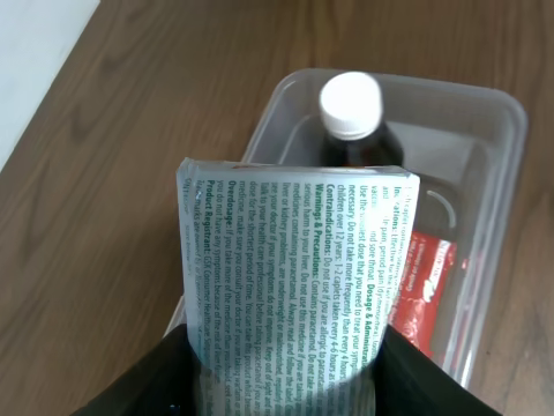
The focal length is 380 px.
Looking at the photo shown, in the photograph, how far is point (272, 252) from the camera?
0.069 metres

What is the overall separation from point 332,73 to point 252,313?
0.559 feet

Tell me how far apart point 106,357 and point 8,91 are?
0.307 m

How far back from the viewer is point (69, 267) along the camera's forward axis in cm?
34.9

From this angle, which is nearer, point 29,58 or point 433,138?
point 433,138

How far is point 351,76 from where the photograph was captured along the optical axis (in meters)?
0.186

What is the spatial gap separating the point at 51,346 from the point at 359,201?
354 millimetres

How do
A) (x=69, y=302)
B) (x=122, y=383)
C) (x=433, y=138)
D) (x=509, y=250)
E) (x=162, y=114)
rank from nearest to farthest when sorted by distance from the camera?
1. (x=122, y=383)
2. (x=433, y=138)
3. (x=509, y=250)
4. (x=69, y=302)
5. (x=162, y=114)

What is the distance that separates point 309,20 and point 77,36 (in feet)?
0.979

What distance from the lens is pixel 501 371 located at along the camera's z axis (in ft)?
0.722

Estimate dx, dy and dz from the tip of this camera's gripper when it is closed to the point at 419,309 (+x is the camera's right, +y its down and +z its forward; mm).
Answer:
(81, 23, 115)

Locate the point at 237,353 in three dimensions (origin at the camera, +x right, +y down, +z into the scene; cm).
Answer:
(-0.8, 2.8, 7.2)

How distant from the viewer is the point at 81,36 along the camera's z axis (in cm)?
49.0

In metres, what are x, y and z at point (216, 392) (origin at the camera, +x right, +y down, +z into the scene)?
(-0.012, 0.037, 0.076)

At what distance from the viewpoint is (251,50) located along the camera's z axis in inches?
15.00

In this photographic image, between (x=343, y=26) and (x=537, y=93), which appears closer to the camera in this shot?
(x=537, y=93)

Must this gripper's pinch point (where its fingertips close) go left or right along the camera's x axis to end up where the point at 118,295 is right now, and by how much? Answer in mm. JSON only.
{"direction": "left", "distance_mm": 136}

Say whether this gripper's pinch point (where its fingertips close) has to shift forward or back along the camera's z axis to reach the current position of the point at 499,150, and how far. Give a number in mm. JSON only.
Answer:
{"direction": "forward", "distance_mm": 84}

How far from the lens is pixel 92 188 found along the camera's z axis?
1.237 ft

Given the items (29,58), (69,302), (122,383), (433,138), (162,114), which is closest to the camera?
(122,383)

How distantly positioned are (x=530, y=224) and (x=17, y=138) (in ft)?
1.643

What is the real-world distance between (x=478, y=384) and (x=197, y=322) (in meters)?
0.217

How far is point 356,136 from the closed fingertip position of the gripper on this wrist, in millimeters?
128

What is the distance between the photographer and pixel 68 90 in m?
0.452

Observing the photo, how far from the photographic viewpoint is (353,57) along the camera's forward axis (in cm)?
33.7

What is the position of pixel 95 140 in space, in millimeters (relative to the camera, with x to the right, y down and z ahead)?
(-197, -73, 404)

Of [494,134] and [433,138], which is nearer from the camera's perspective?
[494,134]
